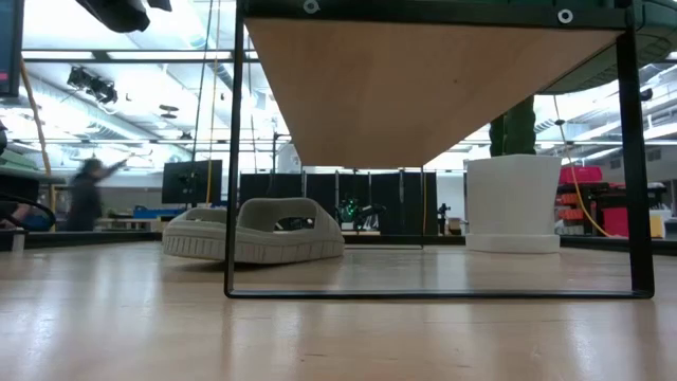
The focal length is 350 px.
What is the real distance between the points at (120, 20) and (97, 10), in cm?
2.5
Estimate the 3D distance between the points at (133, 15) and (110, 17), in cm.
2.7
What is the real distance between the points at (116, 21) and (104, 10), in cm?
2.4
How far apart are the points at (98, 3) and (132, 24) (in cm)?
5.2
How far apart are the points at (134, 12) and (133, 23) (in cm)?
1.8
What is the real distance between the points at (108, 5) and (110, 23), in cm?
4.0
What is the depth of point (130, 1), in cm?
41.9
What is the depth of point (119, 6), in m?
0.410
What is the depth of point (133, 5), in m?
0.428
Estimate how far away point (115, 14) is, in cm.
41.9
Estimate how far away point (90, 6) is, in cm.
41.9
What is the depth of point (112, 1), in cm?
40.4
